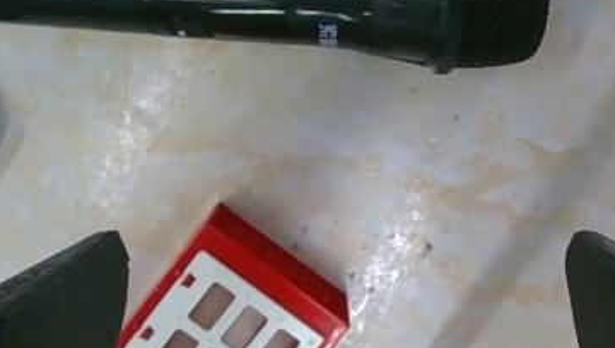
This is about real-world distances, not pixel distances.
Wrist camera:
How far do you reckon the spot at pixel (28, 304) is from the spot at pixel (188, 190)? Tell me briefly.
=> The distance is about 18.5 centimetres.
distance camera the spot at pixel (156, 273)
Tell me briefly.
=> Maybe 29.9 centimetres.
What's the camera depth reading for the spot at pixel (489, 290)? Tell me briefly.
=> Roughly 29.8 centimetres from the viewpoint.
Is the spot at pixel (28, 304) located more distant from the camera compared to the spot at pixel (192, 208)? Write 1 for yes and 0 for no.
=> 0
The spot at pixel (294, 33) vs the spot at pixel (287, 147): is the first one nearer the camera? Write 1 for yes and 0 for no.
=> 1
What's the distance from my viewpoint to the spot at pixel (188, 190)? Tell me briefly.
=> Roughly 29.2 centimetres.
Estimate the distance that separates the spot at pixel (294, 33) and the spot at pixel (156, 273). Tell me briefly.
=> I get 11.5 centimetres.
